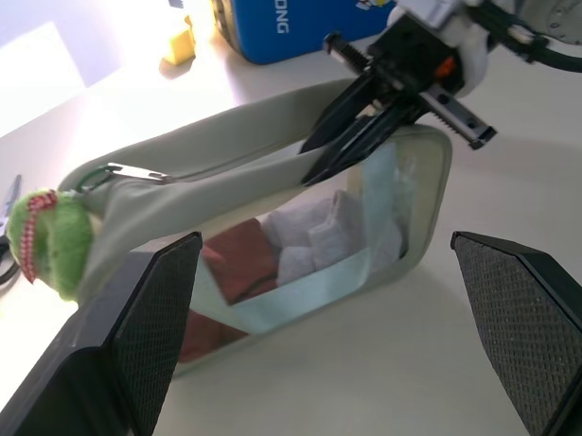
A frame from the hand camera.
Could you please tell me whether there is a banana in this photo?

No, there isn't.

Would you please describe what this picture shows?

A wrist or gripper camera looks down at a pale surface where another black robotic gripper reaches to the edge of a grey-trimmed bag with a see-through panel, folded cloth-like items inside and a green plush charm attached.

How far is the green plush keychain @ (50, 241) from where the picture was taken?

Around 0.197m.

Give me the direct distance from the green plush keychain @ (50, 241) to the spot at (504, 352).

It's about 0.210m.

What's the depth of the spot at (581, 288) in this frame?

Estimated at 0.066m.

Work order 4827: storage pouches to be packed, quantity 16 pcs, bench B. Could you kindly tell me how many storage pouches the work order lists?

The work order lists 16 pcs.

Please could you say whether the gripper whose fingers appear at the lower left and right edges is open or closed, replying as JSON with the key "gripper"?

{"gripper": "open"}

